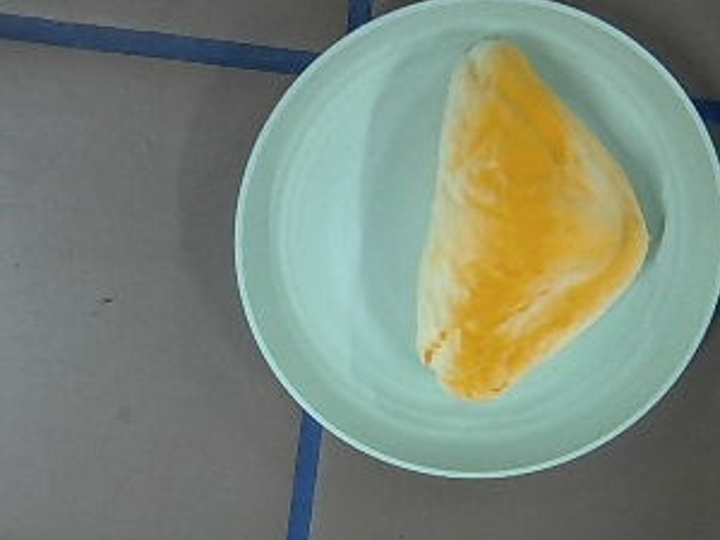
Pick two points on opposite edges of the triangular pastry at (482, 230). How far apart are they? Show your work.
Actual size ≈ 9.0 cm
Edges: (419, 286), (593, 134)
Size in pixels = sqrt((593 - 419)^2 + (286 - 134)^2) = 231 px
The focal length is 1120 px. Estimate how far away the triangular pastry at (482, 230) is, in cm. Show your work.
Depth = focal length * actual size / size in pixels = 1120 * 9.0 / 231 = 43.6 cm
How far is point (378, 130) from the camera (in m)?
0.455
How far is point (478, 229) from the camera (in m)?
0.425
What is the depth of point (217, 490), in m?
0.501
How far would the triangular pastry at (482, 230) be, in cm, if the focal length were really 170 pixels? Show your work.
Depth = focal length * actual size / size in pixels = 170 * 9.0 / 231 = 6.6 cm
